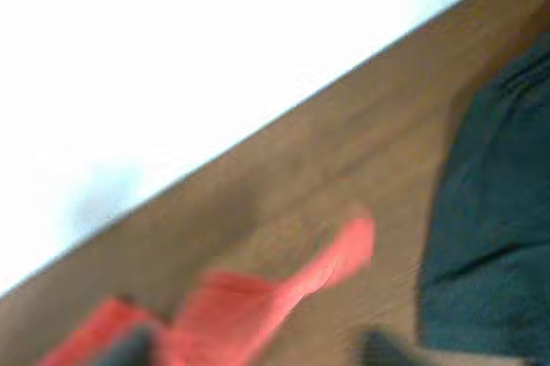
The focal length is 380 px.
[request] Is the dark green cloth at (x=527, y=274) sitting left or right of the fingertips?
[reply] right
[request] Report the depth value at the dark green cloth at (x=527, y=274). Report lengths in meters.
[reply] 0.300
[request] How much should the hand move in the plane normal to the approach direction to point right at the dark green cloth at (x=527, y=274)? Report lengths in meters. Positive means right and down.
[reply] (0.217, 0.106)
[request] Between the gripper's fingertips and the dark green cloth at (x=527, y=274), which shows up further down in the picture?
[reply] the gripper's fingertips
